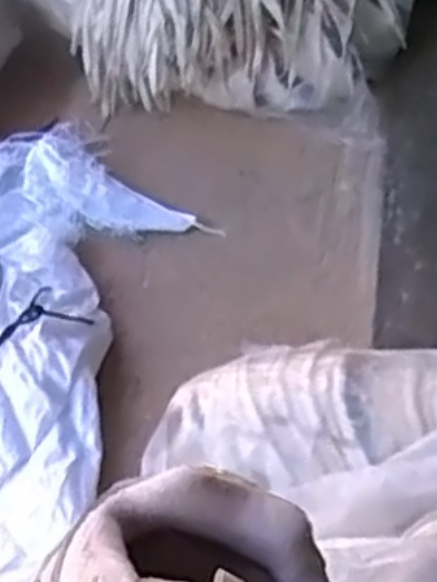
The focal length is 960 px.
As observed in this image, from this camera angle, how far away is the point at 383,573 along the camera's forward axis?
59.5 cm

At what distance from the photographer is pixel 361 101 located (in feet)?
3.767

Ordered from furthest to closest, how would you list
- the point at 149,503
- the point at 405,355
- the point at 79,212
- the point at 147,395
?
the point at 79,212, the point at 147,395, the point at 405,355, the point at 149,503

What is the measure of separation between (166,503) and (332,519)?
0.370 m

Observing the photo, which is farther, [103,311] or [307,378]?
[103,311]

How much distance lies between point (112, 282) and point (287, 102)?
1.046ft

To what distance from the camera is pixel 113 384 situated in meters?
0.944

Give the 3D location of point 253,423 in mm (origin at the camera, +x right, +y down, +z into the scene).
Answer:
(28, 107, 771)

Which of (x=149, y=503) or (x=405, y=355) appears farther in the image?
(x=405, y=355)

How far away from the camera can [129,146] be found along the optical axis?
1.181 metres

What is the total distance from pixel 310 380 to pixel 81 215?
0.416 m

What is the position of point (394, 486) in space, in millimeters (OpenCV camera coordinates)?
(126, 141, 685)

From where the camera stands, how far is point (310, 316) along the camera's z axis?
99.3 centimetres

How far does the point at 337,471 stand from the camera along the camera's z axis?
72.5 cm

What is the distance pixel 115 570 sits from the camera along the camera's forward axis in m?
0.305

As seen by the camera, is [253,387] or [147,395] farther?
[147,395]

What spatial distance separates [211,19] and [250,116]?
5.55 inches

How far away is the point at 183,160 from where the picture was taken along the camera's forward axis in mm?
1166

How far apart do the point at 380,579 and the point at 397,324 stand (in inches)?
15.84

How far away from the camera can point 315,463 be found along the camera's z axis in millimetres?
731

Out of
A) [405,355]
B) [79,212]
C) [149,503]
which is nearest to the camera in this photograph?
[149,503]

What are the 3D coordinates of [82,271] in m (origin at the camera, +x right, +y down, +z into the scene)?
(-0.142, -0.020, 1.004)

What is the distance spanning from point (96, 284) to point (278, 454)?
0.346 meters
